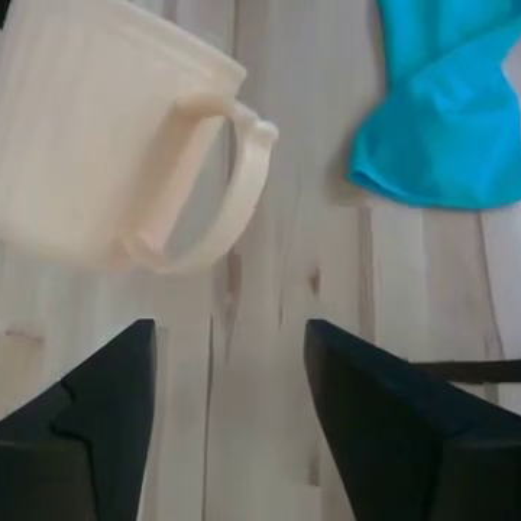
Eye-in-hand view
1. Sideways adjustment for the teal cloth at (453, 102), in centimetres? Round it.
Right 21 centimetres
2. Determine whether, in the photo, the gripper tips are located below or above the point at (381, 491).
Above
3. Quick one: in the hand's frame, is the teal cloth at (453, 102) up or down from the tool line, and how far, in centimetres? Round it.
Up 4 centimetres
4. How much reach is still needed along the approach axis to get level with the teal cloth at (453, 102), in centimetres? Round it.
Approximately 32 centimetres
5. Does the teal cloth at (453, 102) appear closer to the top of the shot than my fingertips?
Yes
